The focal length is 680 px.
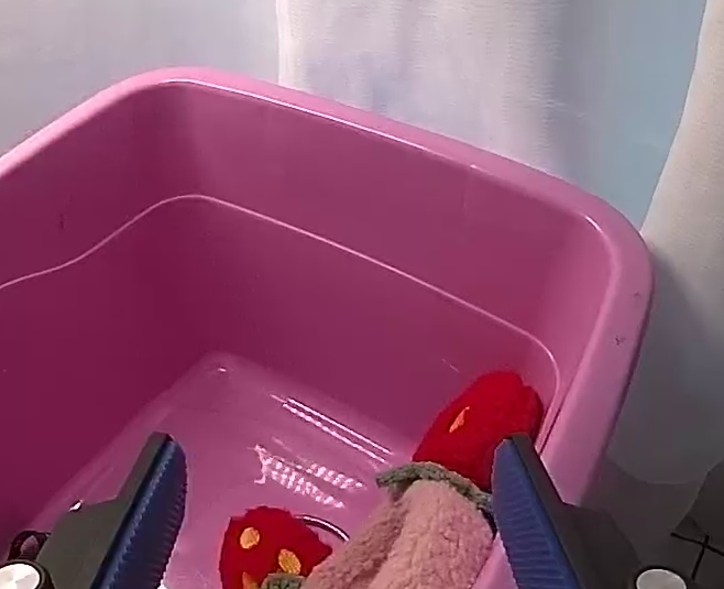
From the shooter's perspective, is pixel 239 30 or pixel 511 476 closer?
pixel 511 476

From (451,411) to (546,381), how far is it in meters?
0.041

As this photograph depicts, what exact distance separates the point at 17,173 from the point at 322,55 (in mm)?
140

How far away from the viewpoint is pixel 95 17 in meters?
0.314

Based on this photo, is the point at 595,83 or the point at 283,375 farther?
the point at 283,375

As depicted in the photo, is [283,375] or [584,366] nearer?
[584,366]

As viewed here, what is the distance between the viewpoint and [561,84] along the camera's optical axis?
21.5cm

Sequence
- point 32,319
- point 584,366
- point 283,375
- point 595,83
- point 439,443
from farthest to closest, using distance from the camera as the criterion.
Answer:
point 283,375, point 32,319, point 439,443, point 595,83, point 584,366

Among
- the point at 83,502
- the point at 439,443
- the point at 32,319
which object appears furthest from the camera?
the point at 83,502

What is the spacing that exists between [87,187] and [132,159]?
2.7 cm

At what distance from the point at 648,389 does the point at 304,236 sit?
16.8 cm

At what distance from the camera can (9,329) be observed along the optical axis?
27.7 cm

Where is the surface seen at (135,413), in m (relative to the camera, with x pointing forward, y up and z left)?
(0.374, -0.069, 0.130)

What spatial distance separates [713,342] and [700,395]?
30mm

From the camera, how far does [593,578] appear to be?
7.9 centimetres

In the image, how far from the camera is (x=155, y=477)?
0.338ft

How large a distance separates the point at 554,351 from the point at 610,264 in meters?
0.061

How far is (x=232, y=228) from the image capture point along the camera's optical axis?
0.335 m

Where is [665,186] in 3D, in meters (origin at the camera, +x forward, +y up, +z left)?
(0.219, 0.038, -0.106)

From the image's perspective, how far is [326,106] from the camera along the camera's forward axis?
274mm

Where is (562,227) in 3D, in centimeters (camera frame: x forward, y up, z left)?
(23.4, 2.4, -7.1)

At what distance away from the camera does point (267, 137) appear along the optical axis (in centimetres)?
29.0

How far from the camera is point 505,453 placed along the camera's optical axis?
0.376ft
